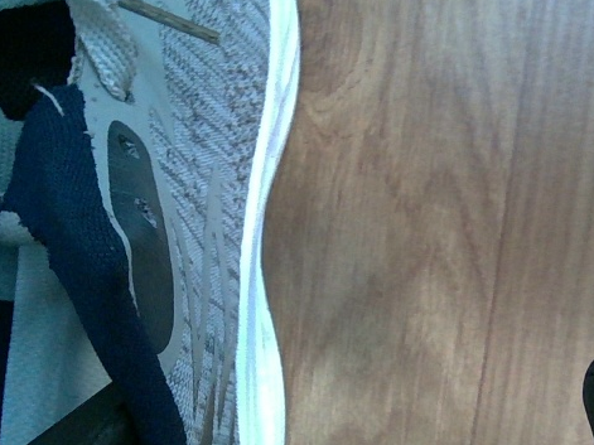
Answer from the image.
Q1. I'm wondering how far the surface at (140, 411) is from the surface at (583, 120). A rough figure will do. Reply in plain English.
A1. I get 7 inches.

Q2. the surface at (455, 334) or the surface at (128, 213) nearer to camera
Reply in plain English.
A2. The nearer one is the surface at (128, 213).

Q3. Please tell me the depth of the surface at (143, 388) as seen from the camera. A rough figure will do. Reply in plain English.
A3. 3 inches from the camera.

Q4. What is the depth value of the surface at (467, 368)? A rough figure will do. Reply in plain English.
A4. It's 7 inches away.

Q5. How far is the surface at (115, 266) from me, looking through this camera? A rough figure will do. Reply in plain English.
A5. Roughly 3 inches.

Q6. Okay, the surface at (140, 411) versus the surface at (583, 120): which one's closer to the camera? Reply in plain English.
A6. The surface at (140, 411) is closest.

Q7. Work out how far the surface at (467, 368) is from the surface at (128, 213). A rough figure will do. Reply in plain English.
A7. Estimated: 5 inches.

